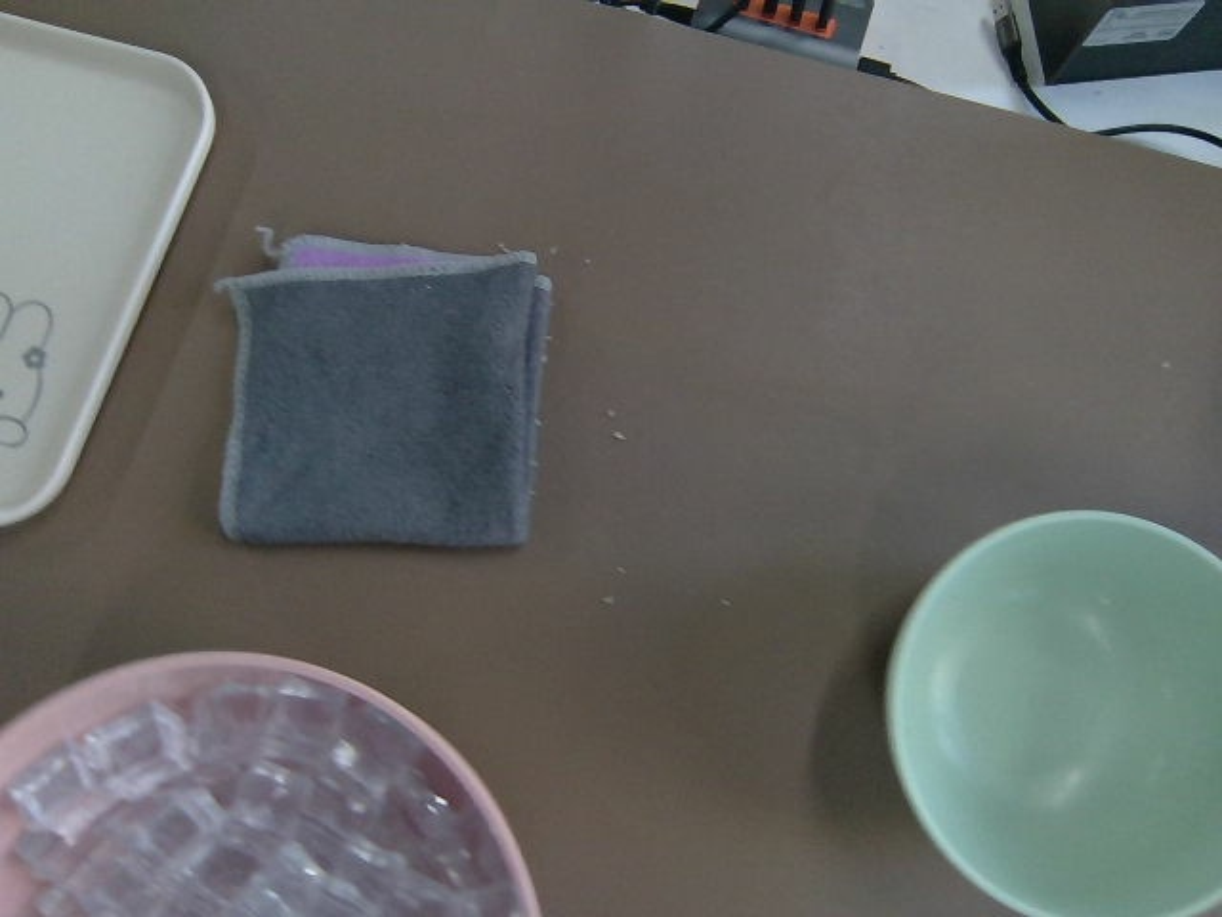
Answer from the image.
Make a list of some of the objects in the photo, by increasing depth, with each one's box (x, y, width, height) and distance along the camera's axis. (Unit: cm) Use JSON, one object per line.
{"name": "pink bowl", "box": [0, 651, 540, 266], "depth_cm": 26.3}
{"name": "clear plastic cube", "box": [334, 839, 78, 65], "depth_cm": 27.3}
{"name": "clear plastic cube", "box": [8, 743, 107, 99], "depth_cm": 27.5}
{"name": "clear plastic cube", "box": [330, 701, 96, 96], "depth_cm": 27.8}
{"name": "clear plastic cube", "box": [82, 703, 107, 96], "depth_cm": 28.0}
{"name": "clear plastic cube", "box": [260, 678, 86, 86], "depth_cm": 28.1}
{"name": "clear plastic cube", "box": [292, 820, 57, 53], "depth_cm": 28.2}
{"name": "clear plastic cube", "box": [191, 682, 80, 88], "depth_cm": 28.4}
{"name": "clear plastic cube", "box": [302, 779, 76, 56], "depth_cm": 28.5}
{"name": "clear plastic cube", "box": [185, 827, 90, 75], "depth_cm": 28.5}
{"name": "clear plastic cube", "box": [229, 760, 84, 73], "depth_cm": 28.8}
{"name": "clear plastic cube", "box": [128, 789, 97, 80], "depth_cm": 28.8}
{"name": "light green bowl", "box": [886, 512, 336, 405], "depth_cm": 33.2}
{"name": "gray cloth", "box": [218, 252, 332, 294], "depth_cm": 36.1}
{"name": "white tray", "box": [0, 13, 214, 512], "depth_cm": 39.5}

